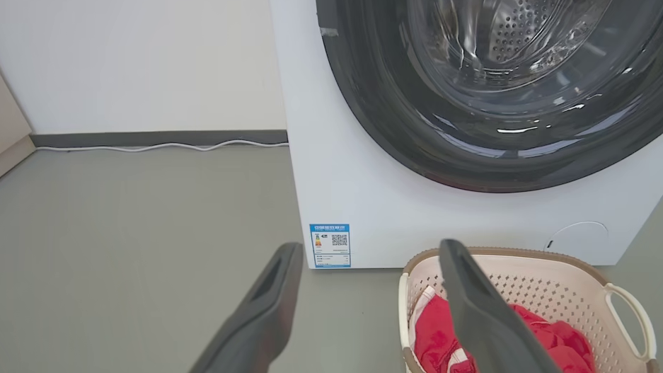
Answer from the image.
<question>Edge to edge, how wide is the blue-edged label?
[1] 6.2 cm
[2] 4.4 cm
[3] 3.1 cm</question>
<answer>[1] 6.2 cm</answer>
<question>As seen in the photo, which lies farther from the camera: the white washing machine or the basket?
[1] the white washing machine
[2] the basket</question>
<answer>[2] the basket</answer>
<question>What is the distance between the camera and the blue-edged label?
[1] 31.1 cm
[2] 58.1 cm
[3] 108.5 cm
[4] 16.7 cm</question>
<answer>[2] 58.1 cm</answer>
